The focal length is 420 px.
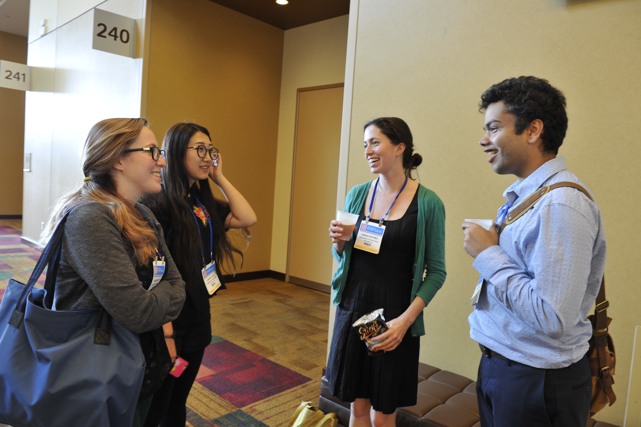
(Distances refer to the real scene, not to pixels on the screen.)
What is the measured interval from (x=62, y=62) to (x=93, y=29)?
2550mm

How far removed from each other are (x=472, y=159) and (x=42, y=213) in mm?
7128

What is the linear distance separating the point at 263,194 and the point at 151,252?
492 cm

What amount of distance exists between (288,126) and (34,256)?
4.61 m

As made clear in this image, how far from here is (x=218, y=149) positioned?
581 centimetres

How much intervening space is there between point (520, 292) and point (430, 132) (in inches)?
65.0

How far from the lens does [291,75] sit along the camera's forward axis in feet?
20.2

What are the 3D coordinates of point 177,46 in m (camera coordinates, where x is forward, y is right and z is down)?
(5.11, -1.74, -2.02)

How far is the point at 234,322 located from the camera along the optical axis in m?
4.30

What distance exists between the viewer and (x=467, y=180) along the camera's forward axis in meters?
2.42

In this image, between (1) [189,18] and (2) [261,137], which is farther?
(2) [261,137]

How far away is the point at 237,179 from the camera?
19.1ft

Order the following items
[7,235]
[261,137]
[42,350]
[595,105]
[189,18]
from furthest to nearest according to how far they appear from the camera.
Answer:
[7,235] → [261,137] → [189,18] → [595,105] → [42,350]

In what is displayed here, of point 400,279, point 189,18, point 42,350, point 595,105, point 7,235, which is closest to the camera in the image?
point 42,350

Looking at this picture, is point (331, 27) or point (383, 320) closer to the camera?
point (383, 320)

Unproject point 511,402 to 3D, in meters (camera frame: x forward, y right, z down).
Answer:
(1.11, 0.50, 0.50)

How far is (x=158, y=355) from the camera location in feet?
4.42

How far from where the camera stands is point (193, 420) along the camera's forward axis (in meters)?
2.45

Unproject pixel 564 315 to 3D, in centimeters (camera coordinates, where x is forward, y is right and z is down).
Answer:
(99, 57, 24)

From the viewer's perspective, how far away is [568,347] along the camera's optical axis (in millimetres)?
1079

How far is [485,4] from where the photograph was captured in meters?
2.33

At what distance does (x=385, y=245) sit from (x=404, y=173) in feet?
1.18

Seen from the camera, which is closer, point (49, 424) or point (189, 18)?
point (49, 424)
